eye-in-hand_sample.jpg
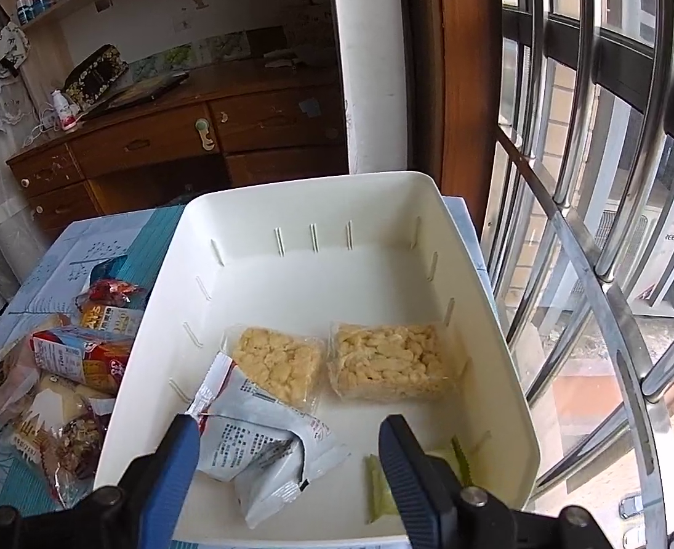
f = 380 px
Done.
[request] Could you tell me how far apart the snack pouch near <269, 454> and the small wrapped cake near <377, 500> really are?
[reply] 8.2 cm
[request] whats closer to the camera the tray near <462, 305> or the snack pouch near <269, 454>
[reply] The snack pouch
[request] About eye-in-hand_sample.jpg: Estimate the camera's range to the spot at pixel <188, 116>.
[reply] 85.6 cm
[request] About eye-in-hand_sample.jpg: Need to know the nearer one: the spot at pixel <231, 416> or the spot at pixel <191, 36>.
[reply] The spot at pixel <231, 416>
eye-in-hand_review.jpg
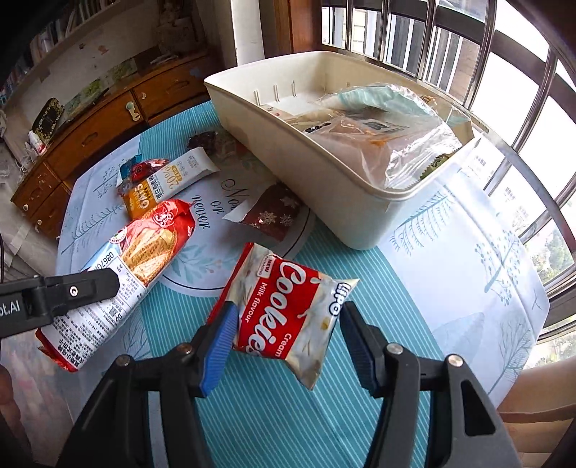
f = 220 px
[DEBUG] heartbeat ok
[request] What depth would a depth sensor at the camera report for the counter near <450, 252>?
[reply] 18.7 cm
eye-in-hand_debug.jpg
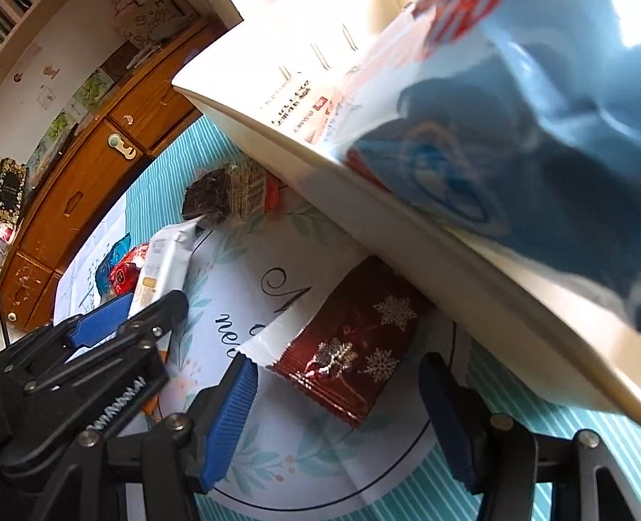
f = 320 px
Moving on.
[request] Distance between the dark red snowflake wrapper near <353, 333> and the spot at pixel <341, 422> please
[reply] 4.4 cm
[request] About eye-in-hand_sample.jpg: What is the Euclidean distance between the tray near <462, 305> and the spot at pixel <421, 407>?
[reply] 8.5 cm
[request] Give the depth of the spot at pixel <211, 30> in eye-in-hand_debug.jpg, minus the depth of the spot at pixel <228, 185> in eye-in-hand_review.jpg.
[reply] 34.7 cm
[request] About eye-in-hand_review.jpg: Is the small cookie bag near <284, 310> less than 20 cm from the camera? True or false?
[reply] True
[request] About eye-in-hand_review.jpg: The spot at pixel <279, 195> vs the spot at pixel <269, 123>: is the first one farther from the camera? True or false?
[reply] True
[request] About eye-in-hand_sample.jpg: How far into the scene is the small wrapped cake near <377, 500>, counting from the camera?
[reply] 22.0 cm
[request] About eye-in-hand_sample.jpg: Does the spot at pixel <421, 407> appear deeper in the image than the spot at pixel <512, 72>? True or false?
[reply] False
